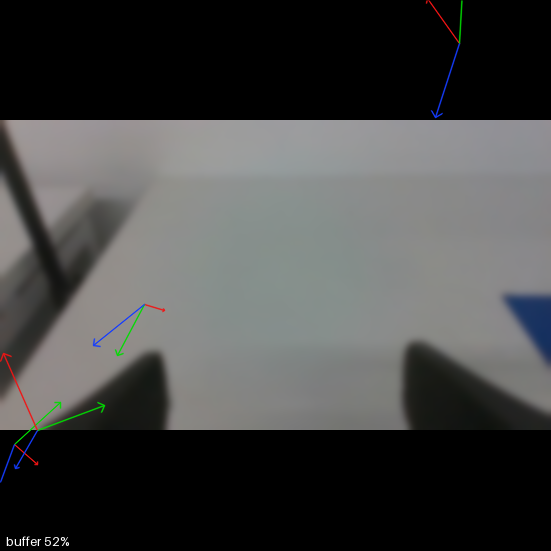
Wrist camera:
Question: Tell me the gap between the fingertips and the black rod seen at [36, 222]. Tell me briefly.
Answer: Roughly 15.3 inches.

